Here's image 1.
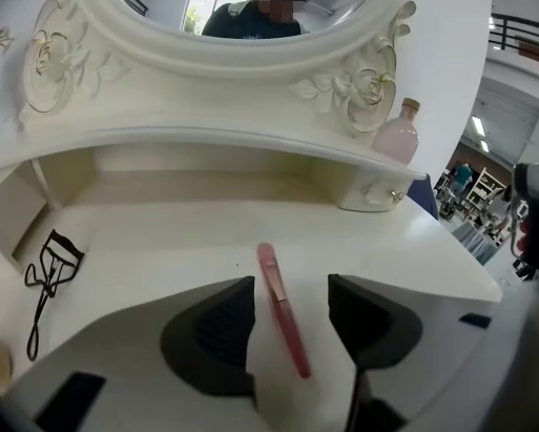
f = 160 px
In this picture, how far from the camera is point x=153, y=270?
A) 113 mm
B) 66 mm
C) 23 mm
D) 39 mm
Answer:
A
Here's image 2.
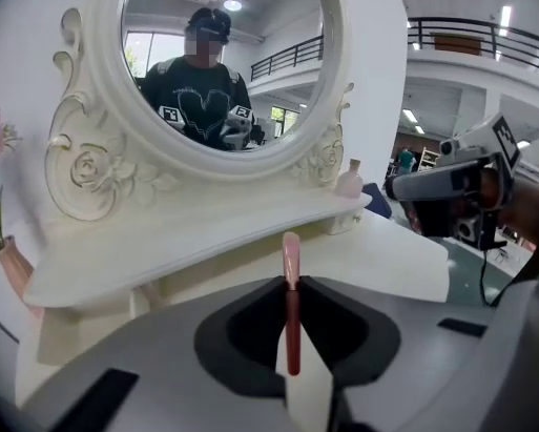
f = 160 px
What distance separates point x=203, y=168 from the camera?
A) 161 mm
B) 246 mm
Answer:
B
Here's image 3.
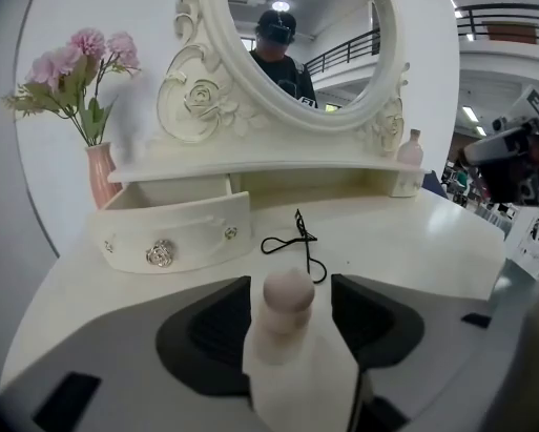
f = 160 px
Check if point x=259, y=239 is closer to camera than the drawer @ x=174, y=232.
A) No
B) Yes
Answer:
A
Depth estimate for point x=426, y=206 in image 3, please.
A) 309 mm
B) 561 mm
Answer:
A
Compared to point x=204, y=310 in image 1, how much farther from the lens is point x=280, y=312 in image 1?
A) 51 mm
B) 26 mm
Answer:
A
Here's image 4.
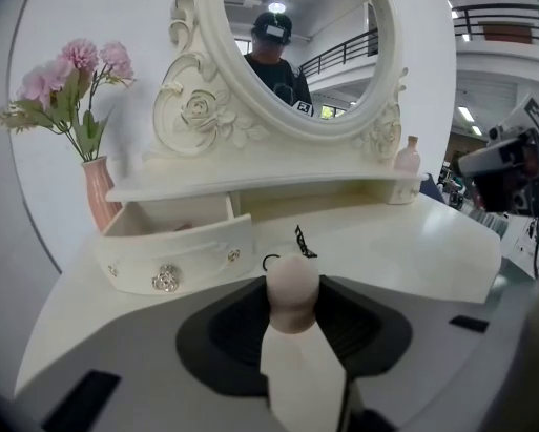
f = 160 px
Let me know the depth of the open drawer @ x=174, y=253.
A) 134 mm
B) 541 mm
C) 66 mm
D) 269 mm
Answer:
A
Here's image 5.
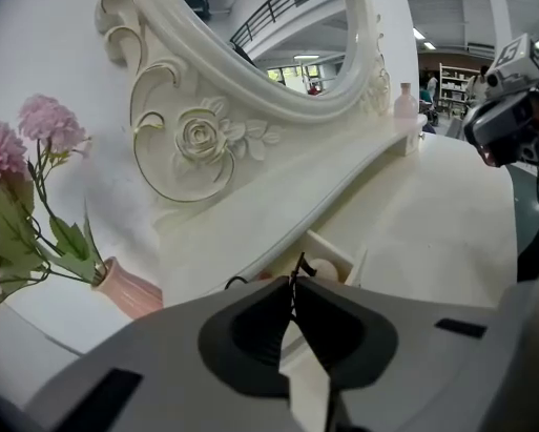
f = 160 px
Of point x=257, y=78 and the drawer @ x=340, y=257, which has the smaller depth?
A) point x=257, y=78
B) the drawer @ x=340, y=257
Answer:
B
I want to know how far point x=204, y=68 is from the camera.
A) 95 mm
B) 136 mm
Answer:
B
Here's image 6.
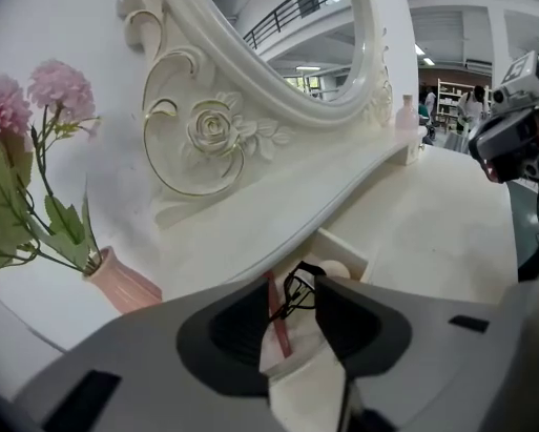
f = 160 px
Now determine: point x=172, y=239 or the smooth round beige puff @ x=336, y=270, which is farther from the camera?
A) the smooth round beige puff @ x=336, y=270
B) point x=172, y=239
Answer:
B
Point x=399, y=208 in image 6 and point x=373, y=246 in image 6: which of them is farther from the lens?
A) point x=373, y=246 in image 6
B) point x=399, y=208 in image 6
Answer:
B
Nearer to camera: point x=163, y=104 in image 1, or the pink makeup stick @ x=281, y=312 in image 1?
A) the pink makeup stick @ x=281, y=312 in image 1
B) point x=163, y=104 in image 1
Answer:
A
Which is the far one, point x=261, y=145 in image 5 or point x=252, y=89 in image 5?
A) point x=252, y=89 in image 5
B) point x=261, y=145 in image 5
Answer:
B
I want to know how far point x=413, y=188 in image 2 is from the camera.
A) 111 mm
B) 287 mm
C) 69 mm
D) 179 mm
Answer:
A
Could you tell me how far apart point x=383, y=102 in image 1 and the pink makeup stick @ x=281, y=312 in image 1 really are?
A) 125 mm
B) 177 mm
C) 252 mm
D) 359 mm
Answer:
D
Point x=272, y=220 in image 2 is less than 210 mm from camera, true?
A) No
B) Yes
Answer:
A
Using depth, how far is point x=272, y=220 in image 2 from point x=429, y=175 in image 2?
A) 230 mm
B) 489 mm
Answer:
A
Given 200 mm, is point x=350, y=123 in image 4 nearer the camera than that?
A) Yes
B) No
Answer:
B
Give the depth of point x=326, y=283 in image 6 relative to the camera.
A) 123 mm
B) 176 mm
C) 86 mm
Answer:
C
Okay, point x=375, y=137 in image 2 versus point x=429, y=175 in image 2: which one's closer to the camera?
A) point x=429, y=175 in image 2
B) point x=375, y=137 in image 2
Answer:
A
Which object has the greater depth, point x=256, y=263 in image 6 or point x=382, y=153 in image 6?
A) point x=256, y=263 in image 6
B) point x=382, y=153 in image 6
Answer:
B
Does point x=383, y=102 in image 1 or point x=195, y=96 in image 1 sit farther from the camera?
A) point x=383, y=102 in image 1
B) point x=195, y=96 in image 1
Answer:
A
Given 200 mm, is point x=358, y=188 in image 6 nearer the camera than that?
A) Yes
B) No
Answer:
B
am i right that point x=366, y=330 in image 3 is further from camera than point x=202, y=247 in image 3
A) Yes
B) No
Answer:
B
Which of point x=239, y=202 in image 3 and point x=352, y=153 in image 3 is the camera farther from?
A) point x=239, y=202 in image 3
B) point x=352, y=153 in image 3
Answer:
B
